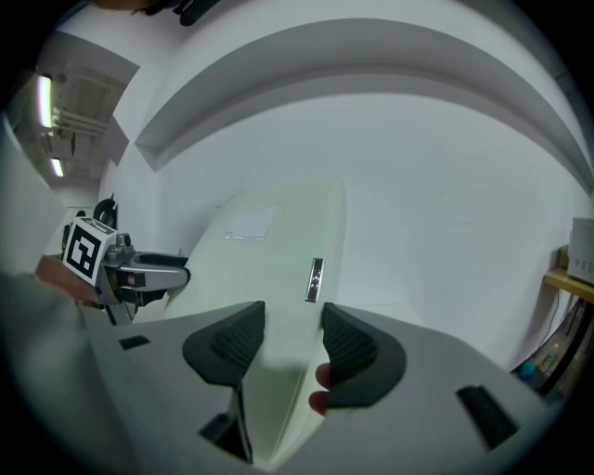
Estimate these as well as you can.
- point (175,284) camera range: 14.0 cm
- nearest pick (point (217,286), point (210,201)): point (217,286)
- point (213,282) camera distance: 14.3 cm
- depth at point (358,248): 30.6 cm
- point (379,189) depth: 28.5 cm
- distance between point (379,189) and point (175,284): 40.7 cm
